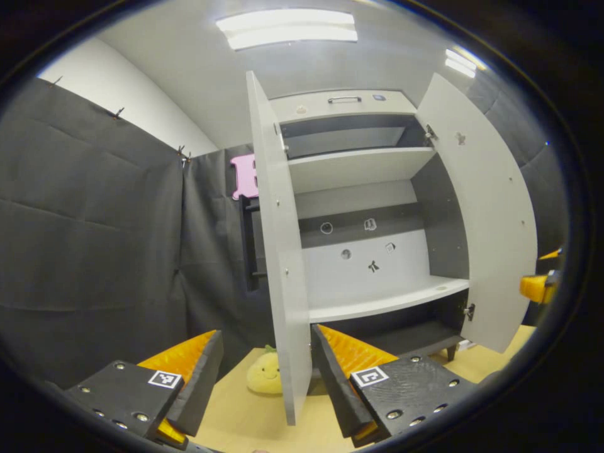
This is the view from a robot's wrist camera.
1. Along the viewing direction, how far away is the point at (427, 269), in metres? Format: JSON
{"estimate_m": 0.660}
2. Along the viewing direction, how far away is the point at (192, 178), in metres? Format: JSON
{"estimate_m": 1.002}
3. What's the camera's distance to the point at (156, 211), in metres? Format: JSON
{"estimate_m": 0.851}
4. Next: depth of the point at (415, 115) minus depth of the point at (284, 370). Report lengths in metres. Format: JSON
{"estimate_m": 0.338}
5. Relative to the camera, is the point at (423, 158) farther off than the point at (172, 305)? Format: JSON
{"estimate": false}
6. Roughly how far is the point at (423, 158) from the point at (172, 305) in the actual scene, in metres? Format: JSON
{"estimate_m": 1.282}
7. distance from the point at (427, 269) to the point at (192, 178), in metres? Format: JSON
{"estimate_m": 1.270}
